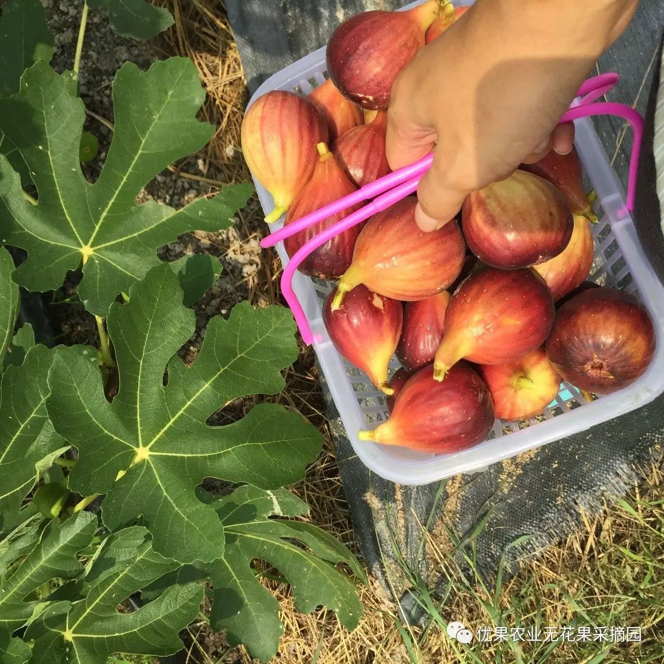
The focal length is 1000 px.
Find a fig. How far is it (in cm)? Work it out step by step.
Location: (438, 412)
Edge pixels: (360, 439), (489, 396)
Span in pixels = sqrt((489 - 360)^2 + (439 - 396)^2) = 136 px
Real span ≈ 8.7 cm
Depth = focal length * real span / span in pixels = 1000 * 8.7 / 136 = 64.0 cm
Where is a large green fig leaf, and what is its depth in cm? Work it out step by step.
Location: (179, 415)
Edge pixels: (129, 523), (243, 302)
Span in pixels = sqrt((243 - 129)^2 + (523 - 302)^2) = 249 px
Real span ≈ 15.4 cm
Depth = focal length * real span / span in pixels = 1000 * 15.4 / 249 = 61.8 cm
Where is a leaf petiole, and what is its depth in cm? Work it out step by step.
Location: (104, 344)
Edge pixels: (97, 316), (110, 368)
Span in pixels = sqrt((110 - 97)^2 + (368 - 316)^2) = 54 px
Real span ≈ 3.9 cm
Depth = focal length * real span / span in pixels = 1000 * 3.9 / 54 = 72.2 cm
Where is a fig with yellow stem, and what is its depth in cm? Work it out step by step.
Location: (282, 144)
Edge pixels: (279, 218), (284, 92)
Span in pixels = sqrt((284 - 279)^2 + (218 - 92)^2) = 126 px
Real span ≈ 8.4 cm
Depth = focal length * real span / span in pixels = 1000 * 8.4 / 126 = 66.7 cm
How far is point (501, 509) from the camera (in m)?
0.827
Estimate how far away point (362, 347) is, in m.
0.653
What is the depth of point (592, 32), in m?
0.472
